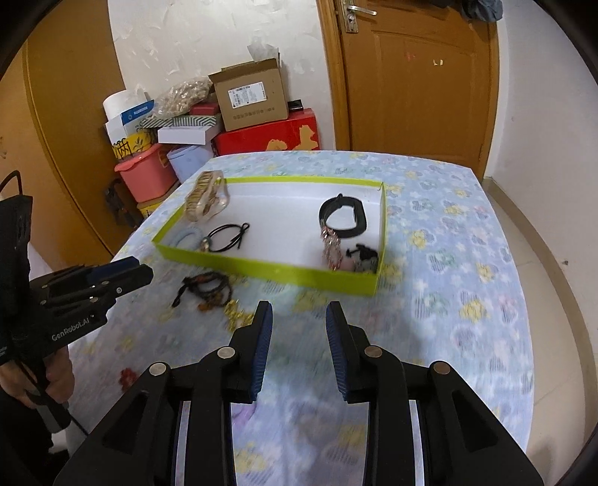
**which of the spot at (363, 372) and the table at (467, 269) does the camera see from farther away**
the table at (467, 269)

**How much further from the lens than the tray at (269, 267) is the spot at (123, 136)?**
42.0 cm

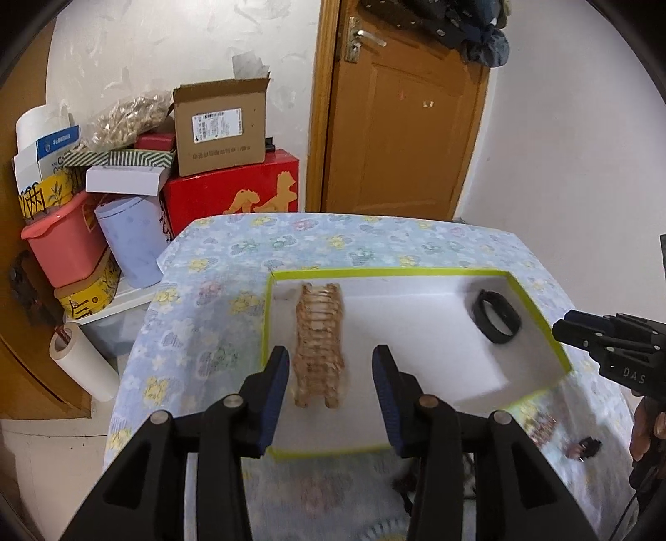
**which of the red carton at (233, 187) and the brown door at (399, 112) does the camera see from farther away**
the brown door

**How much further from the lens than the spot at (503, 374) is the spot at (298, 123)?**
55.1 cm

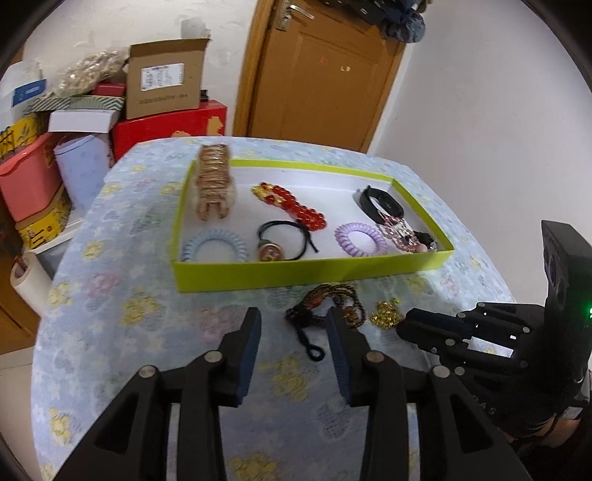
**which of the spot at (360, 368) and the spot at (410, 335) does the camera see from farther away**
the spot at (410, 335)

**How much further from the lens than the spot at (134, 308) is the spot at (150, 127)?**
38.8 cm

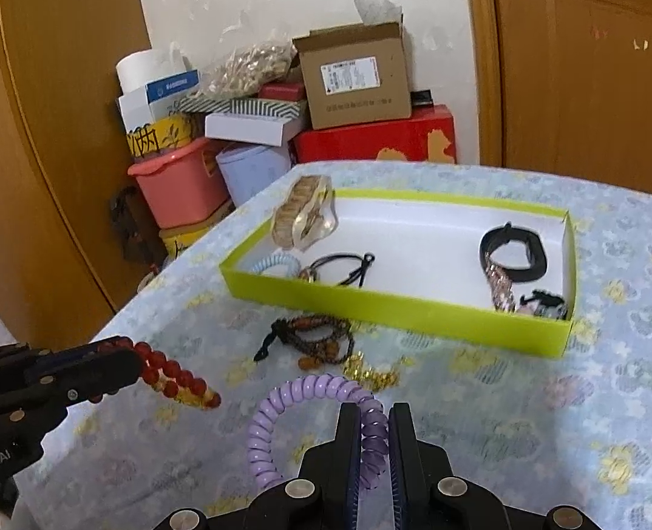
**which of the spot at (451, 138) and the spot at (324, 456) does the camera see from farther away**
the spot at (451, 138)

**How much further from the lens than the spot at (407, 289) is the spot at (110, 67)?**
53.0 cm

